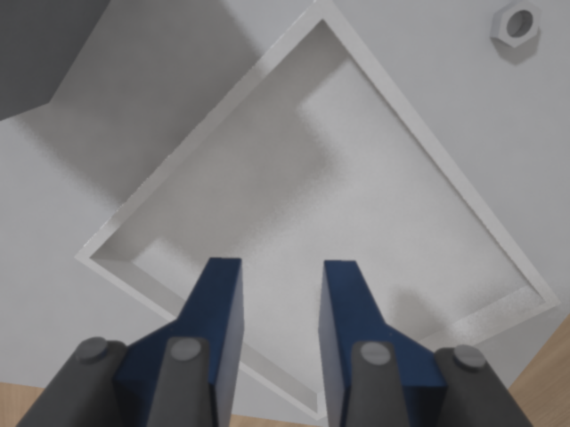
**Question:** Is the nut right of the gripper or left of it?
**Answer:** For the nut, it's right.

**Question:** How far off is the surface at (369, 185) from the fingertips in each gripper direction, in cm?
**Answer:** Looks like 2.9 cm to the right, 1.8 cm up and 3.6 cm forward.

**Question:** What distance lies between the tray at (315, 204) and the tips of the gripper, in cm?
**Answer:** Around 4.0 cm to the tray.

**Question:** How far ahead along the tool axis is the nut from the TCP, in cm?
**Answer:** Around 3.1 cm to go.

